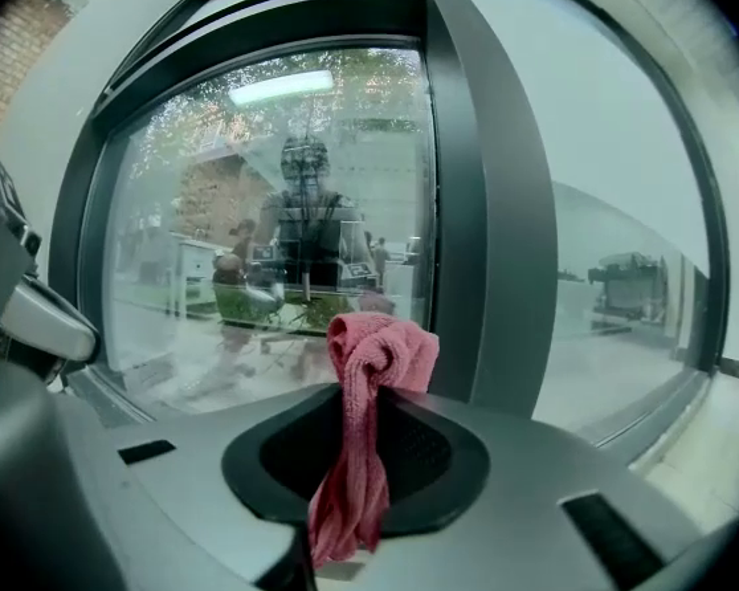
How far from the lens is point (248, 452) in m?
0.045

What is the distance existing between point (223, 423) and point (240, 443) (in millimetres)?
14

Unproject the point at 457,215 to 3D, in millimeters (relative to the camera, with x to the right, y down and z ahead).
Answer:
(75, -67, 154)

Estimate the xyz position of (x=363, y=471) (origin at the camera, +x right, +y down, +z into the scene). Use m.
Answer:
(-0.003, 0.100, 0.093)

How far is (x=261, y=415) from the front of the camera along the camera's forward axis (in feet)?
0.213

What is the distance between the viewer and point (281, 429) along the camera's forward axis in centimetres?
6.0

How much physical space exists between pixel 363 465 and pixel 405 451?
39 mm

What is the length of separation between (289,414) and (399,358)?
5.4 centimetres

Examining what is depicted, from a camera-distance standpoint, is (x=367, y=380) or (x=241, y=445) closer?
(x=241, y=445)

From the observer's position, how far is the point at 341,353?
10.4cm

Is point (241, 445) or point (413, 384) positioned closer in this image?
point (241, 445)

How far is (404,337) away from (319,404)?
0.171 feet

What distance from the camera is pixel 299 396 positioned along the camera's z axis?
0.088 metres

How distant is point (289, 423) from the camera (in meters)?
0.064

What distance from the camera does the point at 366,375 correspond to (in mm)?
94

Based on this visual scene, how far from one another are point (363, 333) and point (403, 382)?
33mm

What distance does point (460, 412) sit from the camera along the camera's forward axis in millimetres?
71

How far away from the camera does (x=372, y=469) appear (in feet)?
0.310

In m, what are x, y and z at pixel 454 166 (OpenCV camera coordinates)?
(0.077, -0.114, 0.151)
